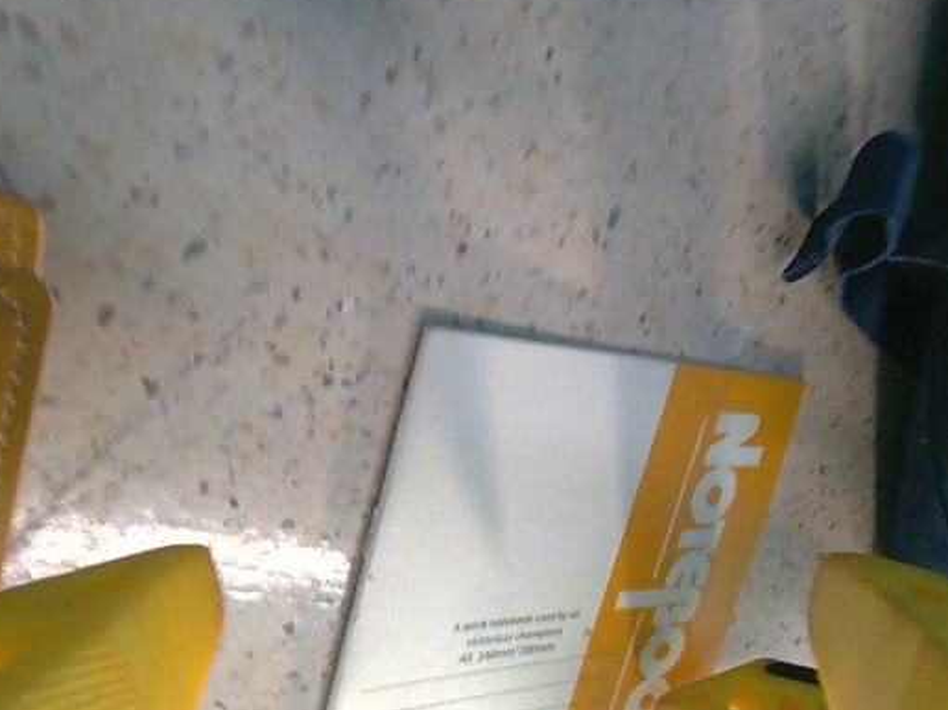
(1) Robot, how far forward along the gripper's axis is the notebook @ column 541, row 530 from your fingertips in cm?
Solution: Approx. 7.5 cm.
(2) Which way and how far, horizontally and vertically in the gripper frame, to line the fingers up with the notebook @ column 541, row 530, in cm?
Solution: 0.7 cm right, 6.0 cm down.
